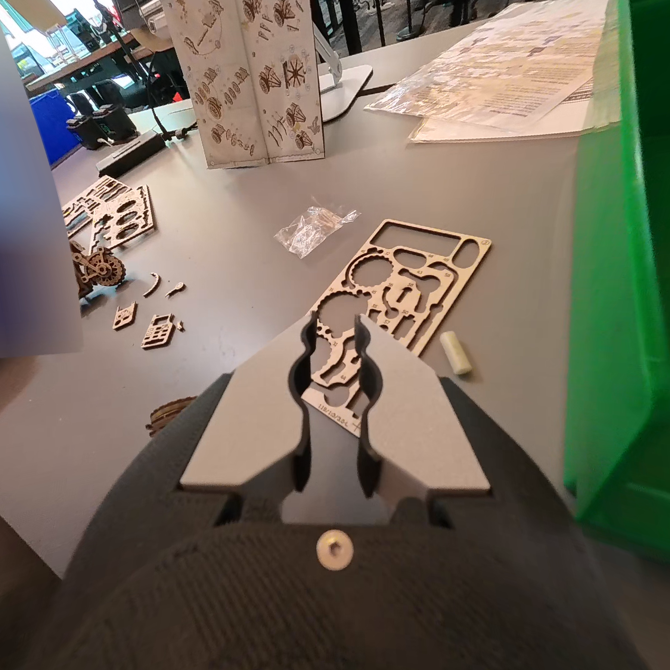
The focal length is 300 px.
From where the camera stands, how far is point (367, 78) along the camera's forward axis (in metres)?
0.458

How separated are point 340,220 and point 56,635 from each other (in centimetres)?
28.1

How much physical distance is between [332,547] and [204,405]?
0.050 metres

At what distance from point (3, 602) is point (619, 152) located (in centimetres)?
37.1

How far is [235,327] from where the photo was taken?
9.77 inches

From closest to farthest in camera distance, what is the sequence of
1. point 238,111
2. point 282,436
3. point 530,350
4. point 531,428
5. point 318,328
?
point 282,436 → point 531,428 → point 530,350 → point 318,328 → point 238,111

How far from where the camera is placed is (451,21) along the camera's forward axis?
1.736m

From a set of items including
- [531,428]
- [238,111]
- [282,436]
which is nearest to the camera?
[282,436]

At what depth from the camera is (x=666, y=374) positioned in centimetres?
5.4

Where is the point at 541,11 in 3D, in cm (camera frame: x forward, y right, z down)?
(40.4, 27.1, -42.2)

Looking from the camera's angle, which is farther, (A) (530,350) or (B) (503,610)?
(A) (530,350)

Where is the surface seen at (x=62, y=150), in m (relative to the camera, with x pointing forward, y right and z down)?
(0.810, -0.716, -0.483)

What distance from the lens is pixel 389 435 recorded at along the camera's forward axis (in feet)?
0.242

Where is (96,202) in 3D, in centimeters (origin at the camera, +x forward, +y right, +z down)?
(50.0, -38.9, -21.4)

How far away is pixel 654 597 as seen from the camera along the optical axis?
10.4 centimetres

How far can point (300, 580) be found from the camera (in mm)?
45

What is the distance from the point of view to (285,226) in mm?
309

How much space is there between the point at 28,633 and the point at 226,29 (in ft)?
1.737

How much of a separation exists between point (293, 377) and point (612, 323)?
3.63 inches

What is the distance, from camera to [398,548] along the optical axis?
0.049 meters

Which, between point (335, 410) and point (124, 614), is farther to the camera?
point (335, 410)

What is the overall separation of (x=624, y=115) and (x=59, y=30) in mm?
3182
